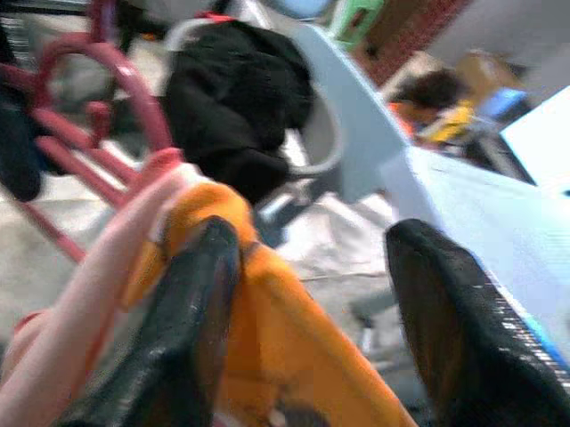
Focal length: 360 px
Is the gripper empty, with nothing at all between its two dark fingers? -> No, some fabric is between them.
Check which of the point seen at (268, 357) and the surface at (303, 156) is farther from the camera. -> surface at (303, 156)
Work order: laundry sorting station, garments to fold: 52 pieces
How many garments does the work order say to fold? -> 52 pieces
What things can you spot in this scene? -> Gripper fingers, several pieces of fabric, a reddish-pink curved frame, a pale container, a light-coloured surface
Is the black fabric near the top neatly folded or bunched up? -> It is bunched up in a loose heap.
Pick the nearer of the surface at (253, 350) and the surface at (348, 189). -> surface at (253, 350)
